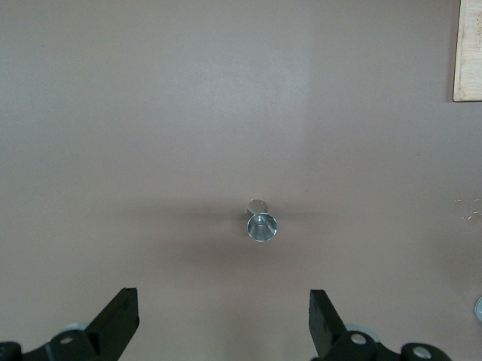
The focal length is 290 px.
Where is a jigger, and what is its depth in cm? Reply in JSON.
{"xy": [261, 223], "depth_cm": 47.0}
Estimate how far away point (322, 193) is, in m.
0.574
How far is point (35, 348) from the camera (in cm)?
60.5
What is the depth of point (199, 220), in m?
0.573
